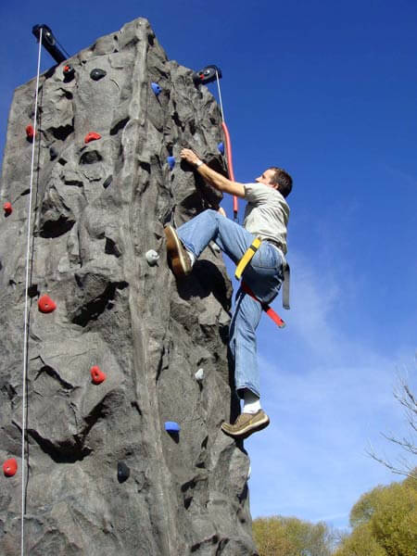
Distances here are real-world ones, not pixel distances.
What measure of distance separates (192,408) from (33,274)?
148 cm

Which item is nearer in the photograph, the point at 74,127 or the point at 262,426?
the point at 262,426

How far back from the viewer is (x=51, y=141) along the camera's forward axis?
5.25 m

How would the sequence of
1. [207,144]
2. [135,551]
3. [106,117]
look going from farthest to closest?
[207,144]
[106,117]
[135,551]

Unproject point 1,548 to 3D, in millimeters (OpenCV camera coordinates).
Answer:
(-1142, 1490, 3377)

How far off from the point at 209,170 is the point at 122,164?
97 cm

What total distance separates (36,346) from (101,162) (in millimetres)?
1510

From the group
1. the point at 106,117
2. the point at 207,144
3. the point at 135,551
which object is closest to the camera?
the point at 135,551

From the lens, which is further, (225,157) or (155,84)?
(225,157)

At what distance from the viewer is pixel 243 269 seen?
4.51m

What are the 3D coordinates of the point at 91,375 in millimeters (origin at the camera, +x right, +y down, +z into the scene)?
(-705, 588, 3686)

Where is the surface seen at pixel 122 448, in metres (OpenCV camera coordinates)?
(-0.48, 0.95, 3.41)

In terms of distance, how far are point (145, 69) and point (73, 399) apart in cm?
280

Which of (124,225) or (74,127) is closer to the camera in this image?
(124,225)

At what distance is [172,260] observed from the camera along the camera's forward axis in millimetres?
4348

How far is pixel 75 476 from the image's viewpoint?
3473 mm

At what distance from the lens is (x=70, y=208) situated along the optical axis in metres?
4.54

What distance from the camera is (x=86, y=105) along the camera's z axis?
508 centimetres

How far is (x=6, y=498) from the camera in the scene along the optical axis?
354 centimetres

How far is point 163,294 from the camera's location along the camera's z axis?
4152 mm

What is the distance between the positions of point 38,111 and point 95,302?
93.5 inches

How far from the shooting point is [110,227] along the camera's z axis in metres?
4.09

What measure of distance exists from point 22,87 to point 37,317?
2.81 meters
